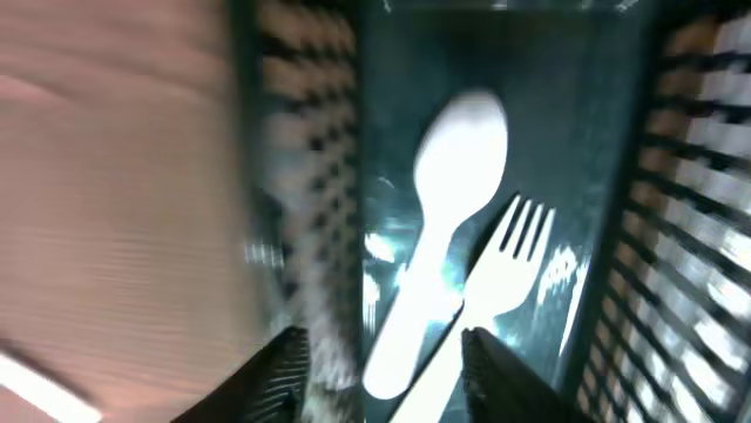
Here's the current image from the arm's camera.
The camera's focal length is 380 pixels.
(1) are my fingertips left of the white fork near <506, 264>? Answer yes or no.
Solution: yes
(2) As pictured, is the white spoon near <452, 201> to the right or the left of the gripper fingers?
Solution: right
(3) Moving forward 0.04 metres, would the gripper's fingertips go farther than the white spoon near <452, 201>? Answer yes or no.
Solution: no
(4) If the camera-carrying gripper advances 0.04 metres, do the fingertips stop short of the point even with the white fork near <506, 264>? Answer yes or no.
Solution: yes
